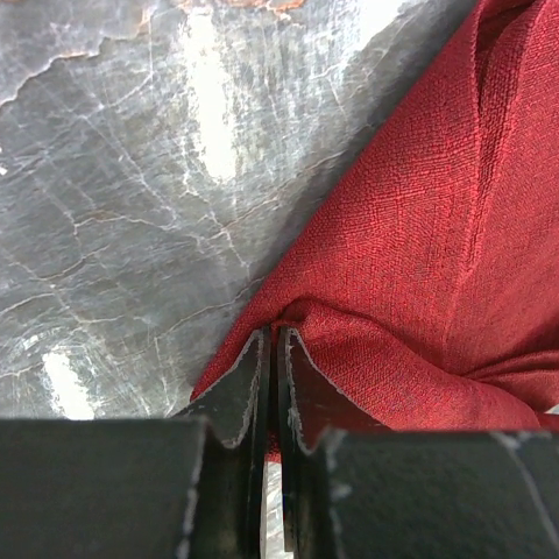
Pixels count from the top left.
How far away along the pointing direction is the cloth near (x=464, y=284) from the gripper fingertips?
1. 0.007 m 2. 0.033 m 3. 0.016 m

2

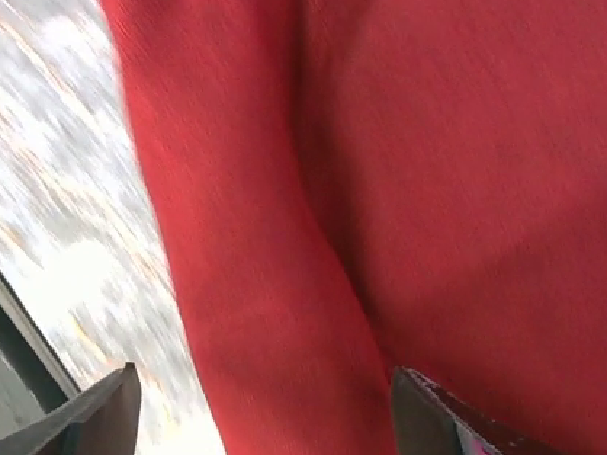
How far away along the pointing direction is the cloth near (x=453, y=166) from the gripper fingertips?
1. 0.213 m 2. 0.452 m 3. 0.101 m 4. 0.047 m

4

